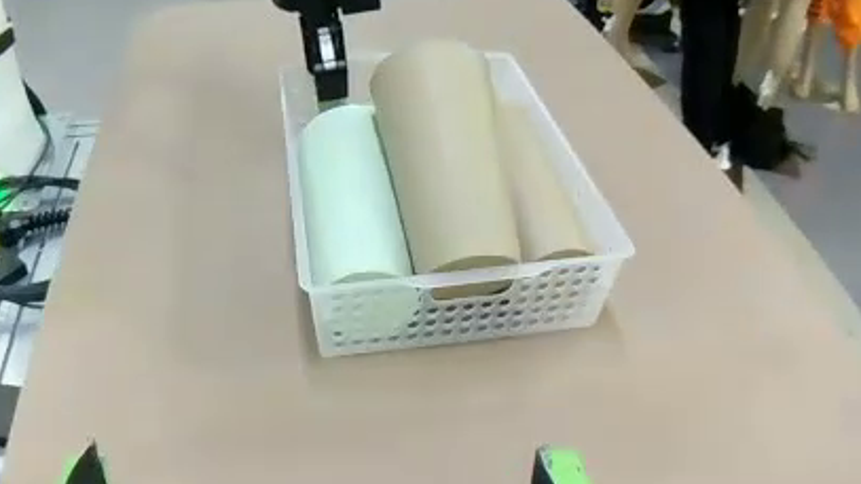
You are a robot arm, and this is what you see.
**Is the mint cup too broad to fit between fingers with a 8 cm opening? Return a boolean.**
false

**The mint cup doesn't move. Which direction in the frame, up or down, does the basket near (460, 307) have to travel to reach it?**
up

